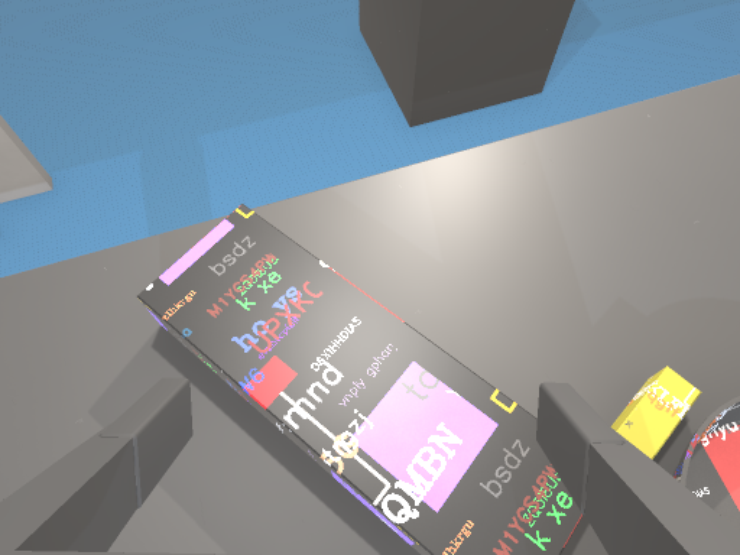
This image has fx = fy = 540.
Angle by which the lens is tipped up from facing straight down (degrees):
28
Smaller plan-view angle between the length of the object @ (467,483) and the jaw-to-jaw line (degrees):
38
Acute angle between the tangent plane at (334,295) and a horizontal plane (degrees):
0
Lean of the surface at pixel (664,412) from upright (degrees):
90
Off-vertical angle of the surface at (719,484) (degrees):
90
